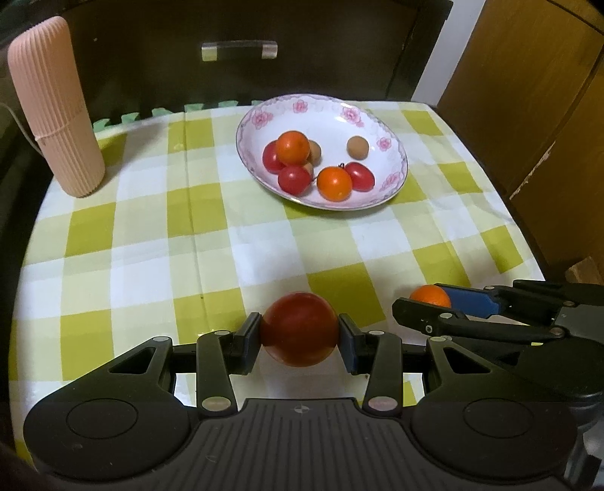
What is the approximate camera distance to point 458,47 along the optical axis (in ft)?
2.063

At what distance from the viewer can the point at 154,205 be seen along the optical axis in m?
0.243

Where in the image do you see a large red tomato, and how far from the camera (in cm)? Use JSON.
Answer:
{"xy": [299, 326], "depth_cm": 12.9}

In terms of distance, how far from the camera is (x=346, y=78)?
1.114 feet

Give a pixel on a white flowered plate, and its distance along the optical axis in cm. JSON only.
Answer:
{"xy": [377, 125], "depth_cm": 30.7}

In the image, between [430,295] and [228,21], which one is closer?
[430,295]

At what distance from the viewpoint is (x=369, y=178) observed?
266 millimetres

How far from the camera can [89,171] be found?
8.40 inches

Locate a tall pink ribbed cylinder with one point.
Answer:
(54, 110)

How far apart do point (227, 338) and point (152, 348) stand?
3.1 cm

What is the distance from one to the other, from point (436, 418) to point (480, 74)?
0.970 m

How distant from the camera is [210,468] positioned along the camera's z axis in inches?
1.55

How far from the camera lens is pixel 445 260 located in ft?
0.877

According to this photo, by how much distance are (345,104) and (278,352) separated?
0.306m

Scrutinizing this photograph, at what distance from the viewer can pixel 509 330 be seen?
105 millimetres

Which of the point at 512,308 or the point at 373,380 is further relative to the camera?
the point at 512,308

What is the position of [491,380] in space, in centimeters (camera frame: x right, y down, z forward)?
(5.4, 3.5, 6.1)

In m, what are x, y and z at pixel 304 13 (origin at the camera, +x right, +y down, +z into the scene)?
(0.004, -0.288, 0.244)

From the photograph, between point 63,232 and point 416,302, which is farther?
point 63,232

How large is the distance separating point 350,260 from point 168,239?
16.3 cm
